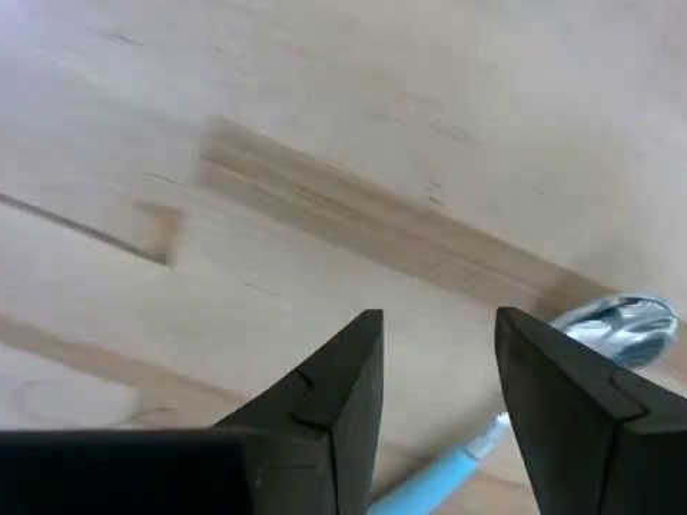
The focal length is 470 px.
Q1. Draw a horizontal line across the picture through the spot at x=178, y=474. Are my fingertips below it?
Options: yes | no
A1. no

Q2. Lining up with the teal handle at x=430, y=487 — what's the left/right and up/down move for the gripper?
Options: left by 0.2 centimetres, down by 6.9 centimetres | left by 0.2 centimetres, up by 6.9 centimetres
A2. left by 0.2 centimetres, down by 6.9 centimetres

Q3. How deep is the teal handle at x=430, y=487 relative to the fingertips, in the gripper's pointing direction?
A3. 2.1 centimetres.

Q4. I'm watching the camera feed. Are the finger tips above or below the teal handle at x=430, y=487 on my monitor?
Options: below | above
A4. above

